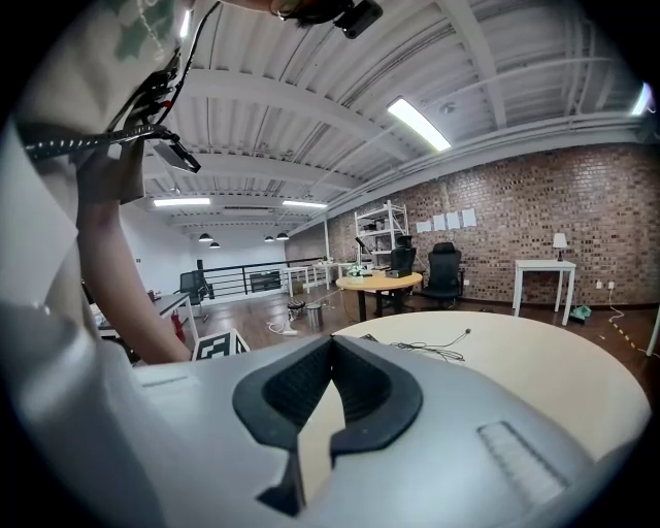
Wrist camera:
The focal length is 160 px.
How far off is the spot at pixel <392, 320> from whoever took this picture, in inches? 26.3 in
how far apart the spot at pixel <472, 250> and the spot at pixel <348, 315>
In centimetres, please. 242.6 cm
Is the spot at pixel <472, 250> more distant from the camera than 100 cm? yes
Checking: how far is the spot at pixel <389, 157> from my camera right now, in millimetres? 2777 mm
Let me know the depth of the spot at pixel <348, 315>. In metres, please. 2.534 m
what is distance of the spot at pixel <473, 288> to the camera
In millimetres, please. 2135 mm
